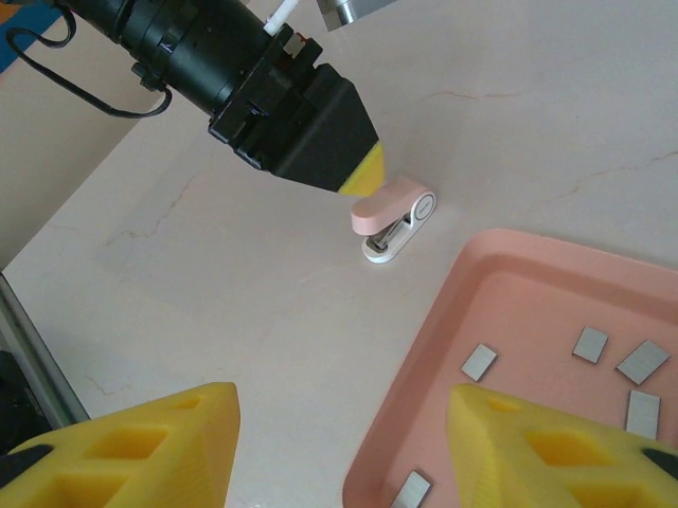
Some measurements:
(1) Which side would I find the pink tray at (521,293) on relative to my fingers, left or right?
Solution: Right
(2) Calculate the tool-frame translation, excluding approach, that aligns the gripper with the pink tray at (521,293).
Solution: 113 millimeters to the right, then 67 millimeters down
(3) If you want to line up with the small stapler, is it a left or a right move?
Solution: Right
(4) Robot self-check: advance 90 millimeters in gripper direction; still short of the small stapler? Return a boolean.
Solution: True
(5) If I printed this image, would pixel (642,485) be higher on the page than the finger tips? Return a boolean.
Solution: False
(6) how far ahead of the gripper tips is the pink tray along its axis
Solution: 153 millimeters
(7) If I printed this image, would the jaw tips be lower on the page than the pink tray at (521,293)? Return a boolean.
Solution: True
